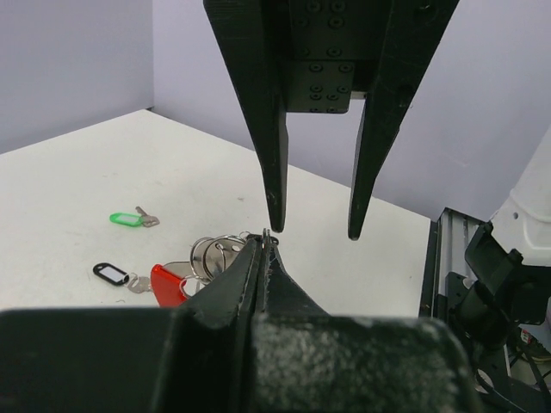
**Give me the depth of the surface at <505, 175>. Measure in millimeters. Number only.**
611

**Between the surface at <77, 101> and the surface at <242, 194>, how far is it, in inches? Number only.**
15.5

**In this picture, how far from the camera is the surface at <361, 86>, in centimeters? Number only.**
17.9

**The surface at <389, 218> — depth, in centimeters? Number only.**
62.6

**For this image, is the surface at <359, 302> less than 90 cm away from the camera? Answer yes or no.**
yes

